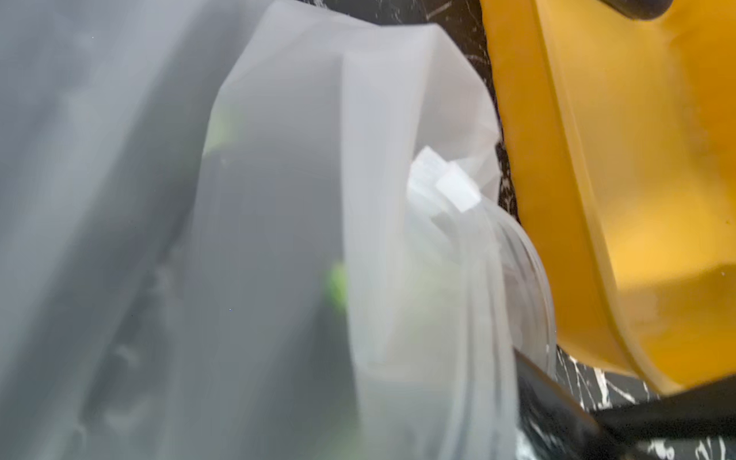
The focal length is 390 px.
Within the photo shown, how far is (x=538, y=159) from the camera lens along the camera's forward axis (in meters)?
0.19

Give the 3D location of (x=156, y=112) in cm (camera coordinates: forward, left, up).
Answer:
(18.7, 9.7, 5.2)

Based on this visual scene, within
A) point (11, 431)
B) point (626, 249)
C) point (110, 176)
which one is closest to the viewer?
point (11, 431)

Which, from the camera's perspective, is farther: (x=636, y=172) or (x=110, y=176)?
(x=636, y=172)

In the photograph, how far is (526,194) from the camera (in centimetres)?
20.5

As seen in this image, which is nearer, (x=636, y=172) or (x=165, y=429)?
(x=165, y=429)

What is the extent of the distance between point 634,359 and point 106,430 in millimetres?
201

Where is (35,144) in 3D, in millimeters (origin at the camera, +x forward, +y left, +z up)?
(171, 134, 34)

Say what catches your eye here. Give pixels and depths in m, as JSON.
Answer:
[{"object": "bag", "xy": [109, 145], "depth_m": 0.179}]

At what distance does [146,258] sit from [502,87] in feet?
0.68

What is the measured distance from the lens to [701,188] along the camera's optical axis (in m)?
0.29

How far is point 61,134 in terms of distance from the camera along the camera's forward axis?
0.573 feet

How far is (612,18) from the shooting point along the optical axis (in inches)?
11.84

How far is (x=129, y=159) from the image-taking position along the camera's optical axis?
180 mm

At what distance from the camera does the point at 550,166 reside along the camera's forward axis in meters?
0.18

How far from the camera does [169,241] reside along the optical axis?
180 mm

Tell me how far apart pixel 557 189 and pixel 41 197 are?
0.722 feet

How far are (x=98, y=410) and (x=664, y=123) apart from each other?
0.40m
